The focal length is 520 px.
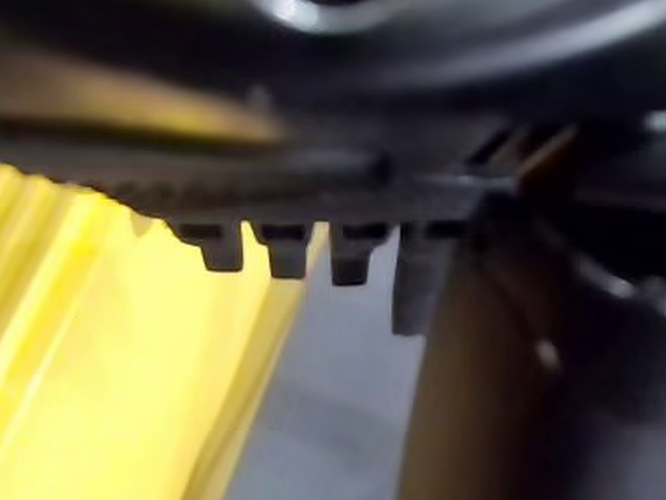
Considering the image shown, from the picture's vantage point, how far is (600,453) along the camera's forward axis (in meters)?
0.044

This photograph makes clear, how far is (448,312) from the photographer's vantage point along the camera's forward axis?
0.062 metres

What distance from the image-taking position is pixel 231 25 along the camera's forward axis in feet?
0.160

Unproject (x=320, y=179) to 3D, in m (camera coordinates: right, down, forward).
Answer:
(-0.001, -0.008, 0.064)

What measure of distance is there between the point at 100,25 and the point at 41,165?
2.0 cm

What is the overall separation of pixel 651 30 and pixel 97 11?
0.158ft

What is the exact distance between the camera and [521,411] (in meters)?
0.049

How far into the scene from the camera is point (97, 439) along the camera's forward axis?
19.2cm

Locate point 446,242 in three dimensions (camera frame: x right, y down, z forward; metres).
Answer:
(0.021, -0.001, 0.097)

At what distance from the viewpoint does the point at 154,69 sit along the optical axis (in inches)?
1.97

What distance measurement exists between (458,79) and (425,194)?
20mm

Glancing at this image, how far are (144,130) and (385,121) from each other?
0.024 metres

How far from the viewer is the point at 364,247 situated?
117 mm

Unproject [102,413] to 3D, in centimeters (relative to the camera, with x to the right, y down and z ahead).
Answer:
(-8.7, 6.1, 18.9)

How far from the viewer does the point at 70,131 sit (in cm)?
5.5

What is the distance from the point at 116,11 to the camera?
0.048 meters

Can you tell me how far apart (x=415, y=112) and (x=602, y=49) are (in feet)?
0.055
